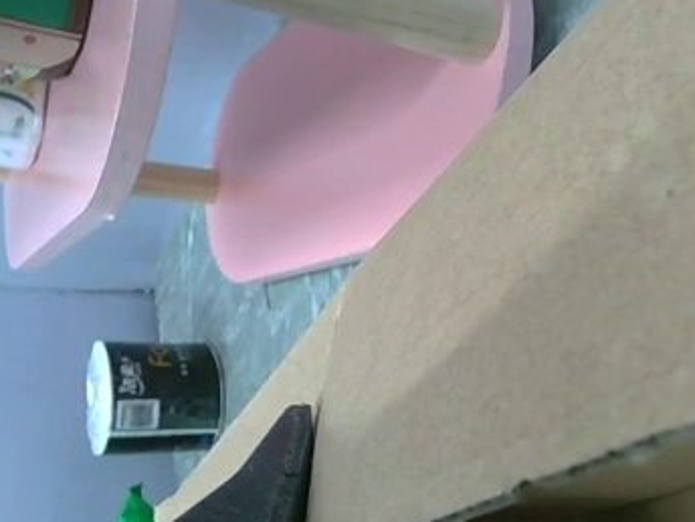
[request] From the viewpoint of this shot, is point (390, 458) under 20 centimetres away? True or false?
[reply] True
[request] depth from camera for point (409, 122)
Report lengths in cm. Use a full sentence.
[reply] Point (409, 122) appears at a camera distance of 43.1 centimetres.
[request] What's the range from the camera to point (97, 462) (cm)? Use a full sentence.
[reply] Looking through the camera, point (97, 462) is about 82.8 centimetres away.
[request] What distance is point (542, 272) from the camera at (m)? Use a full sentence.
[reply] Point (542, 272) lies at roughly 0.084 metres from the camera.
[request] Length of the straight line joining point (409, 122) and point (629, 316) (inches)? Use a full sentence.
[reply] The 3D distance between point (409, 122) and point (629, 316) comes to 14.6 inches.
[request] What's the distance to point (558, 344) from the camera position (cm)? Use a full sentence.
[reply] The range from the camera to point (558, 344) is 7.5 centimetres.
